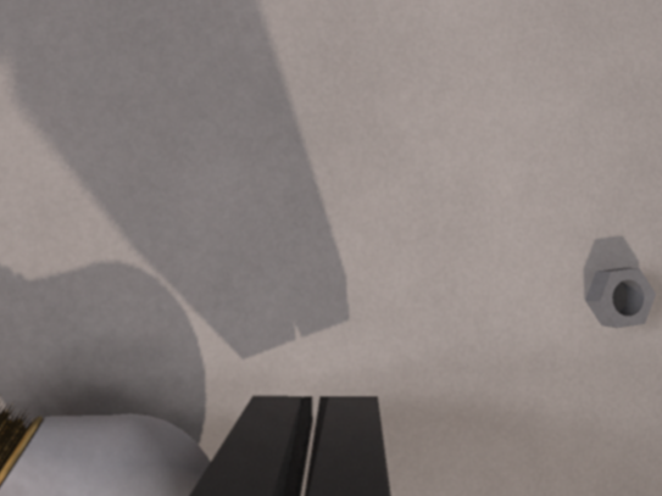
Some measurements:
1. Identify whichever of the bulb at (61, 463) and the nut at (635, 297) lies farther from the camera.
the nut
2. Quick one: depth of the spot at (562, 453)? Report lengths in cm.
about 14.3 centimeters
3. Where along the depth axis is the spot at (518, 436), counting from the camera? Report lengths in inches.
about 5.6 inches
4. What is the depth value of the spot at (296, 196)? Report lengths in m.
about 0.132 meters
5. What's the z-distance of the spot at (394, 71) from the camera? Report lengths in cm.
about 13.6 centimeters
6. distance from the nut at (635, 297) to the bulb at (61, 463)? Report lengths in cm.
about 9.5 centimeters
